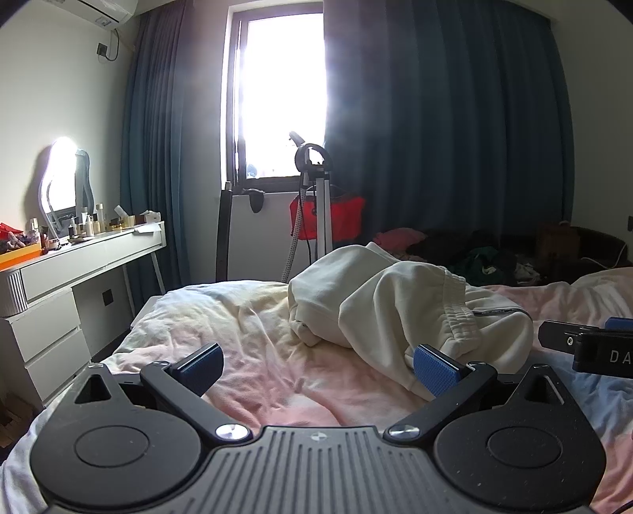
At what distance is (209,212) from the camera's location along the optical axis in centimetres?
174.3

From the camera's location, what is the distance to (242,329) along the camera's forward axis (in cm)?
51.4

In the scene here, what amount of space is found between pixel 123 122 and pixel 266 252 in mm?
1378

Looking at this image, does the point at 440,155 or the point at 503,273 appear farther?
the point at 440,155

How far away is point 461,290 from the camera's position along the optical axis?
18.29 inches

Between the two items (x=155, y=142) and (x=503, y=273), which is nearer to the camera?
(x=503, y=273)

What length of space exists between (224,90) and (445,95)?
53.17 inches

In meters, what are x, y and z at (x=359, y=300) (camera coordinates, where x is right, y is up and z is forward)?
(0.065, -0.039, 0.478)

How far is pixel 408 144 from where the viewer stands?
1.47 metres

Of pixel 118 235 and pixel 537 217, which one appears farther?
pixel 537 217

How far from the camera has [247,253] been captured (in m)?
1.76

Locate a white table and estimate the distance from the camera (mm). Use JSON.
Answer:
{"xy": [91, 257], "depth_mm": 1000}

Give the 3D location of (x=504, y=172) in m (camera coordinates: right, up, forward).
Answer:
(1.111, 0.623, 1.436)

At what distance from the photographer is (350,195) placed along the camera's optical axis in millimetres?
1319

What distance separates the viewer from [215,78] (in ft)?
4.89

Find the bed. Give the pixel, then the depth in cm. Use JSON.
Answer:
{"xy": [277, 380], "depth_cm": 40.8}

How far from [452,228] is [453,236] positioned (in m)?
0.21

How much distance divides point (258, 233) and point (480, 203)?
1.34 m

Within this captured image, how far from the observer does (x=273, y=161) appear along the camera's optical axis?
1738mm

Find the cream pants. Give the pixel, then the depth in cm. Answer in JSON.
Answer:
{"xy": [396, 305], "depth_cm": 43.9}
